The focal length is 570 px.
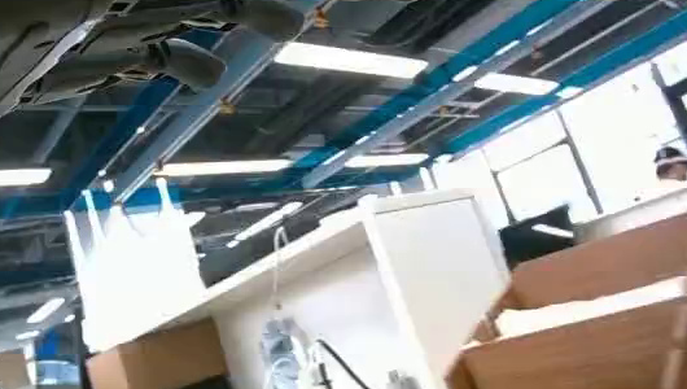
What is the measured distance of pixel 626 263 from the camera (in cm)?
27.7

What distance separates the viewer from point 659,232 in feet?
0.88

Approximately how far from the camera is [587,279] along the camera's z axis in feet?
0.94

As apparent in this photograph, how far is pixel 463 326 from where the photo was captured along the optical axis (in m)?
0.59
